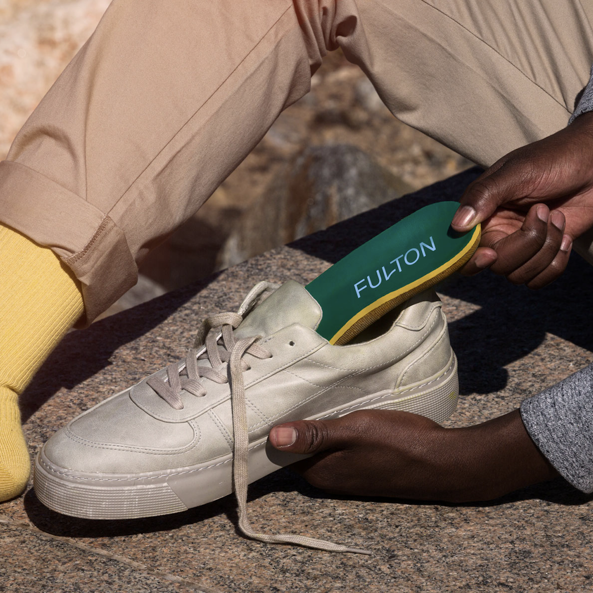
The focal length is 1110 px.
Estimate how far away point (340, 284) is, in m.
0.778
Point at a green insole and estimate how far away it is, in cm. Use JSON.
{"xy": [391, 270], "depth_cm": 77.0}
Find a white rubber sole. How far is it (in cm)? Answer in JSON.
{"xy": [217, 471], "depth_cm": 73.3}
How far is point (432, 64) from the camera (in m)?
0.900
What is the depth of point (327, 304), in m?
0.774
